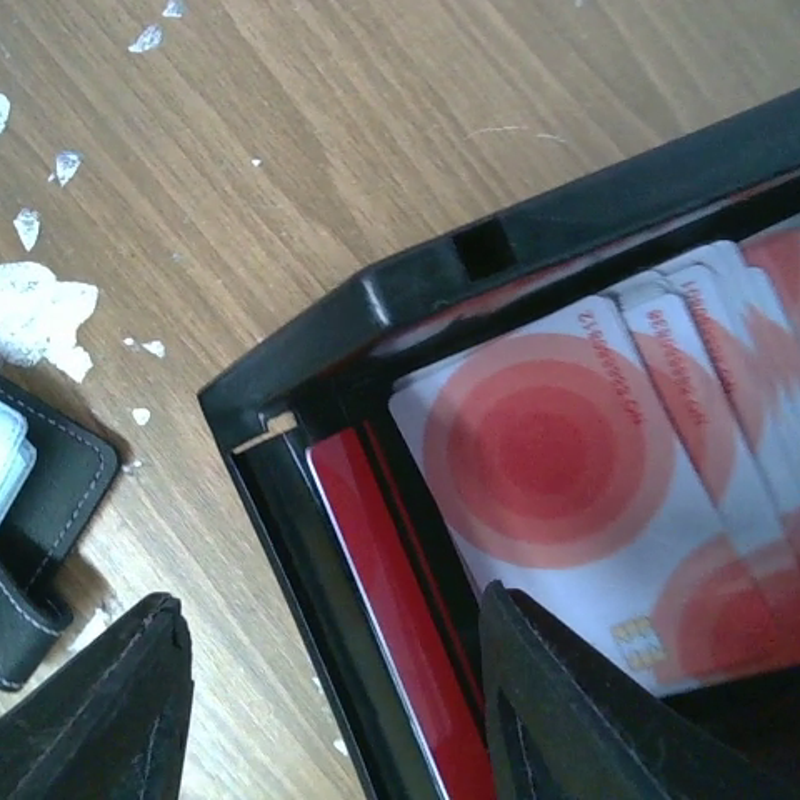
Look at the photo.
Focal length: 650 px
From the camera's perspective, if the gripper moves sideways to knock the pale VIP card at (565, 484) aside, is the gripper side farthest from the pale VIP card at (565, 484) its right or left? left
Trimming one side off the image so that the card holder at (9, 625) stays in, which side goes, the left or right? right
